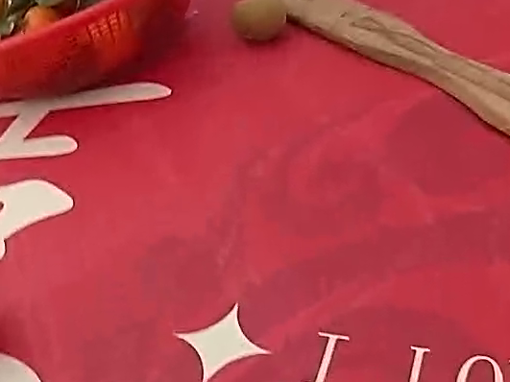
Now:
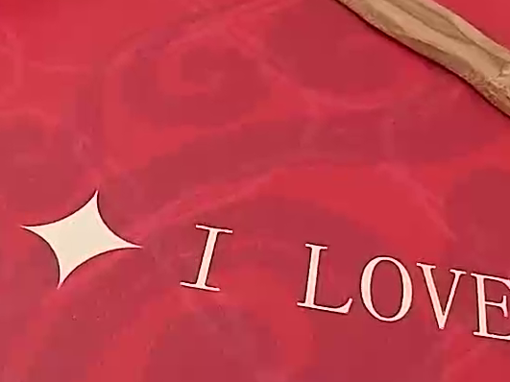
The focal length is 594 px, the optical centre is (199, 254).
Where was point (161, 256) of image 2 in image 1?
[288, 361]
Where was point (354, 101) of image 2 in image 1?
[466, 203]
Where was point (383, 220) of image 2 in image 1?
[482, 319]
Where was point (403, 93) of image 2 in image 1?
out of view
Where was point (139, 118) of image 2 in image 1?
[274, 233]
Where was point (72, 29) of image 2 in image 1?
[217, 147]
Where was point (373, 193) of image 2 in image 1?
[475, 294]
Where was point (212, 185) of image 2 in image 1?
[334, 294]
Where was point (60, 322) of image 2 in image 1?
out of view
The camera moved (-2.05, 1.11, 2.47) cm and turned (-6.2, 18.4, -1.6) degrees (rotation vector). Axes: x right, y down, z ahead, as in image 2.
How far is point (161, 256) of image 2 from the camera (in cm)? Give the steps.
Match in image 1: (288, 361)
Lens distortion: small
Corrected for the turn = (288, 361) rotated by (6.2, -18.4, 1.6) degrees = (93, 295)
Parallax in x = 93 - 161 = -68 px
Pixels from centre = 93 - 199 = -106 px
Depth = (focal length * move right - pixels from centre * move ahead) / parallax = (594 * (-2.05) - (-106) * 2.47) / (-68) = (-1217.7 - (-261.82)) / (-68) = -955.88 / (-68) = 14.1 cm
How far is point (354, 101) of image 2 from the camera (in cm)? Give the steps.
Match in image 1: (466, 203)
Lens distortion: too large to triangulate
Estimated depth ~ 17.4 cm
